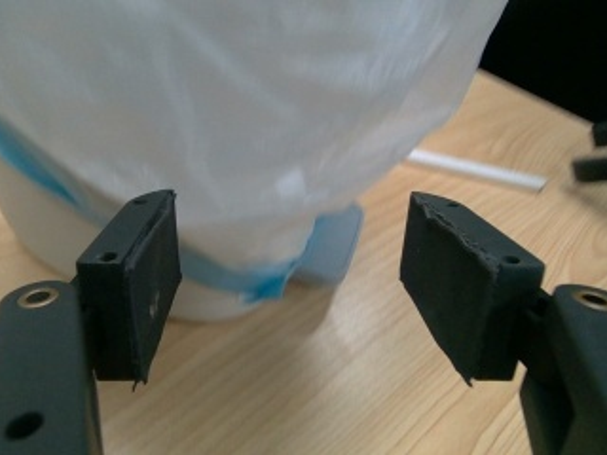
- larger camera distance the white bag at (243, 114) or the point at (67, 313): The white bag at (243, 114)
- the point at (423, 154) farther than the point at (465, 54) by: 23.6 cm
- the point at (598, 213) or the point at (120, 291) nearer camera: The point at (120, 291)
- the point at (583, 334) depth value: 6.7 cm
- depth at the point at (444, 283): 9.6 cm
